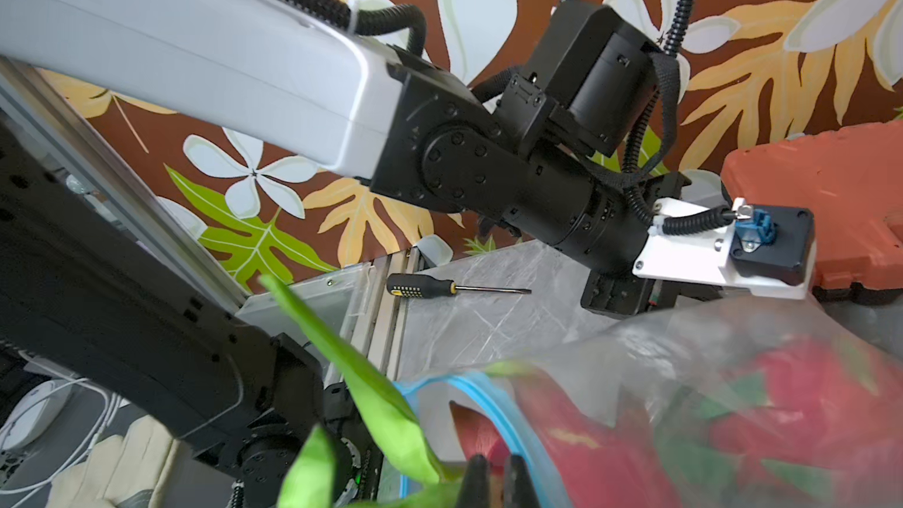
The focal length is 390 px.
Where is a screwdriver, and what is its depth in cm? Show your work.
Position in the image: (407, 285)
Edge pixels: (386, 284), (531, 292)
Apparent span = sqrt((531 - 386)^2 + (292 - 284)^2) = 145 px
True span: about 19.0 cm
Distance = focal length * true span / apparent span = 390 * 19.0 / 145 = 51.1 cm
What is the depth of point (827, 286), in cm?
33.1
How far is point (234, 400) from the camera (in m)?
0.24
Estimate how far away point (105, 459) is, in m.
0.44
